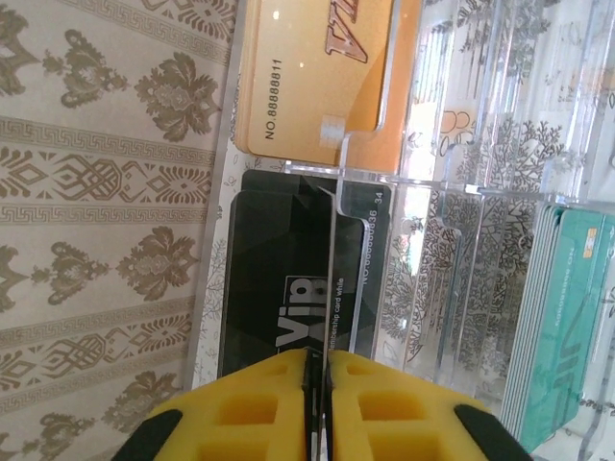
Taking depth into account, what's the distance between the point at (25, 62) and the point at (51, 362)?
[1] 7 centimeters
[2] 21 centimeters
[3] 13 centimeters
[4] 4 centimeters
2
Estimate how far from the lens the point at (425, 159) is.
[1] 20 centimeters
[2] 30 centimeters
1
What is the true 3D distance from the point at (101, 244) to the point at (12, 307)?
[1] 14 centimeters
[2] 7 centimeters
[3] 10 centimeters
2
In the actual world, the point at (81, 32) is how far from the point at (298, 192)?
[1] 9 centimeters
[2] 14 centimeters
[3] 6 centimeters
[4] 22 centimeters
4
Which one's nearer, the point at (81, 32) or the point at (51, 362)?
[1] the point at (81, 32)
[2] the point at (51, 362)
1
